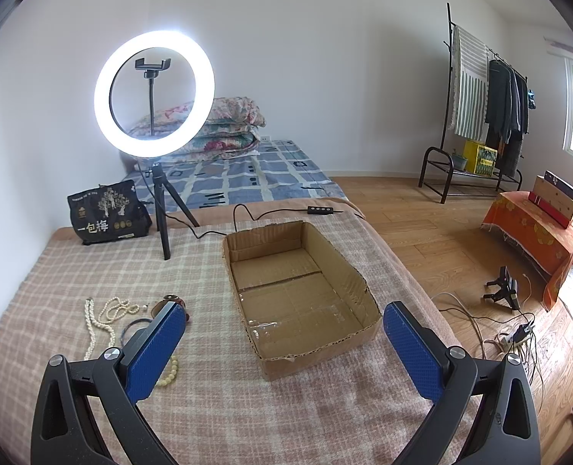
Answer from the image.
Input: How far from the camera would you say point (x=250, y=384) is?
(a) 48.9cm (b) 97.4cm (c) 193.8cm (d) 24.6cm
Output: (d)
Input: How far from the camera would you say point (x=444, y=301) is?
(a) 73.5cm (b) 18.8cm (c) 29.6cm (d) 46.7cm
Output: (a)
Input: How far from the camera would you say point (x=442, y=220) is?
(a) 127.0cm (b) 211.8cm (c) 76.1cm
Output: (a)
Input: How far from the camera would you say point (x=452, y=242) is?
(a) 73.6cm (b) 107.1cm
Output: (b)
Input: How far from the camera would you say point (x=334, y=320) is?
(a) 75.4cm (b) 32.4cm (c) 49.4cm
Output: (b)
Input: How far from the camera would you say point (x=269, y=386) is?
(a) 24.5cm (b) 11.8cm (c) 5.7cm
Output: (a)
